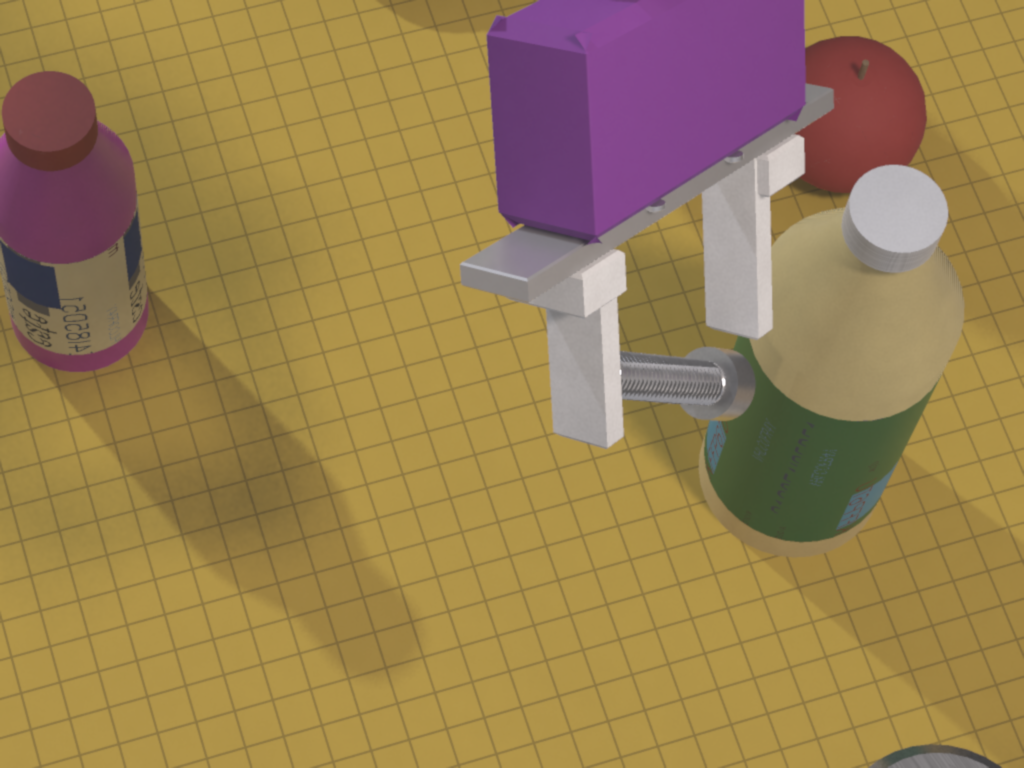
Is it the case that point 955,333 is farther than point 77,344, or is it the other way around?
point 77,344

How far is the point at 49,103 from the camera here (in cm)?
89.5

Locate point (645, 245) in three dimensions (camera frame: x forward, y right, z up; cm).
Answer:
(105.4, 5.1, 5.3)

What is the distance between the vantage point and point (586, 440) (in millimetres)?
664

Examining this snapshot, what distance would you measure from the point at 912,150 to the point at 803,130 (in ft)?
0.143

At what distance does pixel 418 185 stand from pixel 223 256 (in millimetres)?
80

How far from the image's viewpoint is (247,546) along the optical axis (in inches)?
39.01

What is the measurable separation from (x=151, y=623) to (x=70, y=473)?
0.212 ft

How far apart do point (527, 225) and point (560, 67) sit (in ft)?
0.148

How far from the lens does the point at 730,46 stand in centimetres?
65.3

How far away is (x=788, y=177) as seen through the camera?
27.36 inches

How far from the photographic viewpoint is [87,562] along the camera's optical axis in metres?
0.984

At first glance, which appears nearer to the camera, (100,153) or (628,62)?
(628,62)

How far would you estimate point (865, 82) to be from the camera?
102.6 centimetres

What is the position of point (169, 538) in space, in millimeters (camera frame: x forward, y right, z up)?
(990, -122, -55)

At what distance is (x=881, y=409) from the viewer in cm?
88.9

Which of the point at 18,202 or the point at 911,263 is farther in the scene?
the point at 18,202
